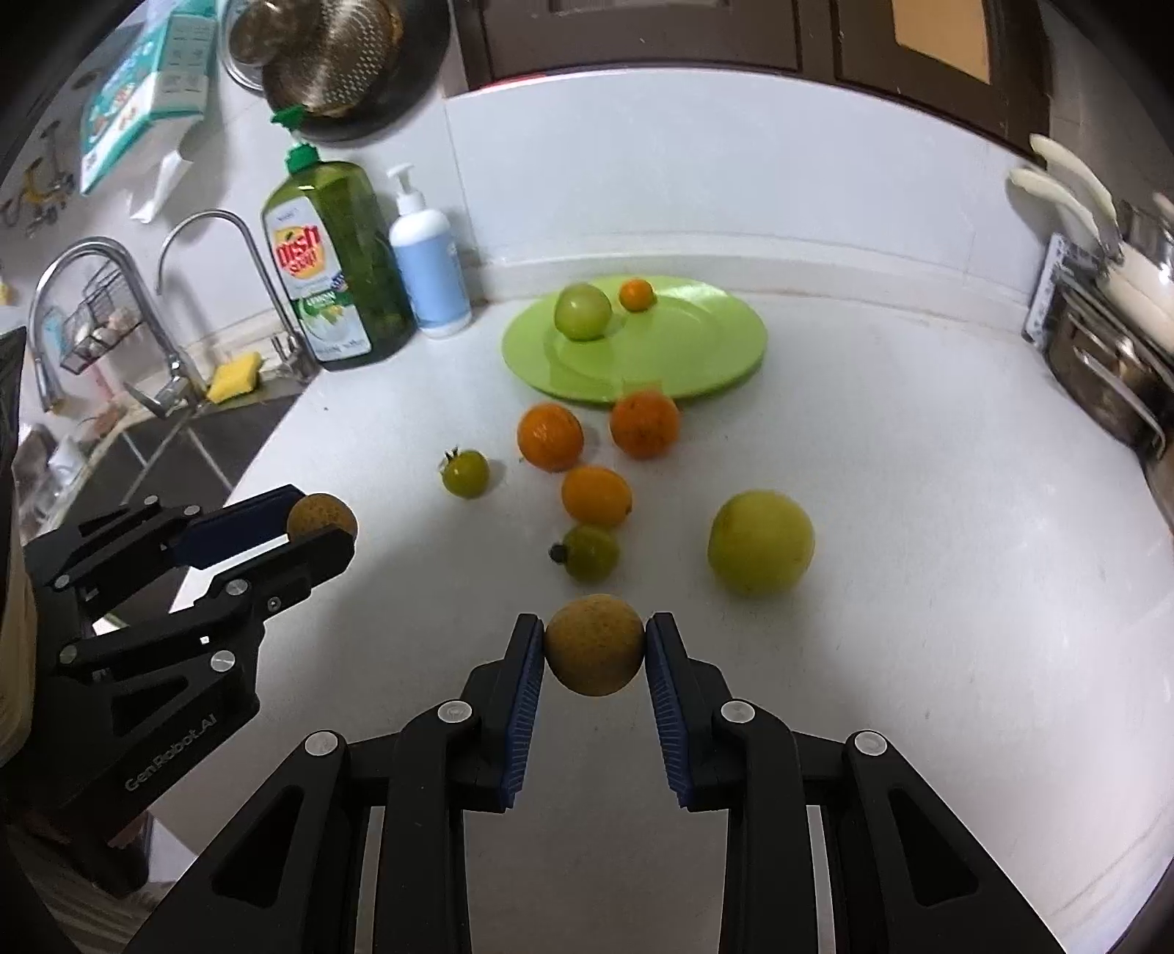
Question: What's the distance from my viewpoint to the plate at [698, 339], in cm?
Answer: 35.7 centimetres

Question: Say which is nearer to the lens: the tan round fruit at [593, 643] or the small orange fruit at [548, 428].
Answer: the tan round fruit

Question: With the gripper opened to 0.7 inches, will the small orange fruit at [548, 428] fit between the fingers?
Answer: no

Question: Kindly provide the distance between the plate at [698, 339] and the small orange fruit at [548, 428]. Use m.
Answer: 0.179 metres

